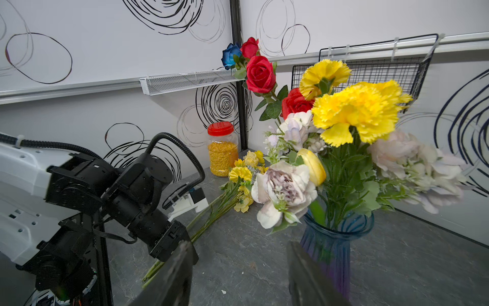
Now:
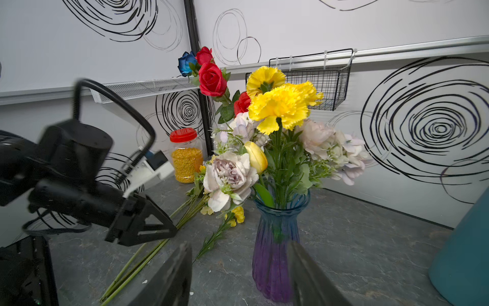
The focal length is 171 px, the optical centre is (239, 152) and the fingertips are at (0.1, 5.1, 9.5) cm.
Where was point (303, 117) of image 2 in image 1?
[391, 129]
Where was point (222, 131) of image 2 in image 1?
[273, 135]
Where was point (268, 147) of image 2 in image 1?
[322, 154]
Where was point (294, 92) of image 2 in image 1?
[375, 95]
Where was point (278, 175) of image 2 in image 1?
[335, 191]
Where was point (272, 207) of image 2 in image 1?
[325, 226]
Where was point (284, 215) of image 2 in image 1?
[340, 238]
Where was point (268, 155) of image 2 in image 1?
[324, 166]
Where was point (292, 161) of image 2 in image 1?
[356, 176]
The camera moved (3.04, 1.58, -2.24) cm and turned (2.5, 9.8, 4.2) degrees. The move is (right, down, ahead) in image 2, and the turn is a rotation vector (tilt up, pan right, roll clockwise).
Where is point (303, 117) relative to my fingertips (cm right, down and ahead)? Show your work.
In image 1: (391, 129)
Lens distortion: small
Without the rotation = (391, 129) rotated by (-2.5, -9.8, -4.2) degrees = (343, 130)
Disparity in x = 343 − 303 = 40 px
Pixels from centre = 343 − 239 = 104 px
Depth = (focal length × move right − pixels from centre × move ahead) / disparity = (171 × 3.04 − 104 × (-2.24)) / 40 = (519.84 − (-232.96)) / 40 = 752.8 / 40 = 18.8 cm
Right of the camera ≈ 7.1 cm
Down from the camera ≈ -3.5 cm
Offset = (right, down, depth) − fingertips = (7.1, -3.5, 18.8) − (0.1, 5.1, 9.5) = (7.0, -8.6, 9.3) cm
Between the fingers? no
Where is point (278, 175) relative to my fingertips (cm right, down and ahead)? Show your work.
In image 1: (335, 191)
Lens distortion: small
Without the rotation = (335, 191) rotated by (-2.5, -9.8, -4.2) degrees = (303, 190)
Disparity in x = 303 − 278 = 25 px
Pixels from centre = 303 − 239 = 64 px
Depth = (focal length × move right − pixels from centre × move ahead) / disparity = (171 × 3.04 − 64 × (-2.24)) / 25 = (519.84 − (-143.36)) / 25 = 663.2 / 25 = 26.5 cm
Right of the camera ≈ 6.0 cm
Down from the camera ≈ 3.4 cm
Offset = (right, down, depth) − fingertips = (6.0, 3.4, 26.5) − (0.1, 5.1, 9.5) = (5.9, -1.7, 17.0) cm
Between the fingers? no
